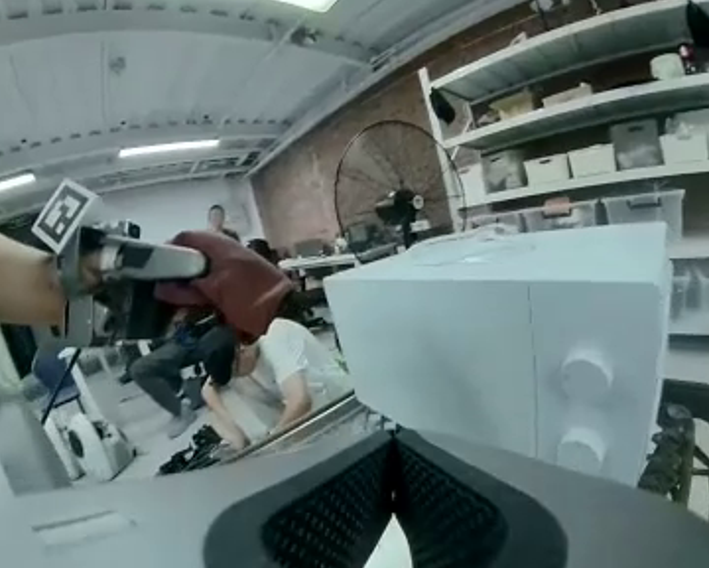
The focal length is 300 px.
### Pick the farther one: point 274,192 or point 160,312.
point 274,192

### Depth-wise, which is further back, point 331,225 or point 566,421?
point 331,225

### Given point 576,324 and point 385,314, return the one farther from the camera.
point 385,314

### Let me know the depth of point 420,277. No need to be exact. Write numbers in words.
thirty-two centimetres

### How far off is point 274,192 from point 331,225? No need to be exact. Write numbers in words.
one hundred seventy-three centimetres

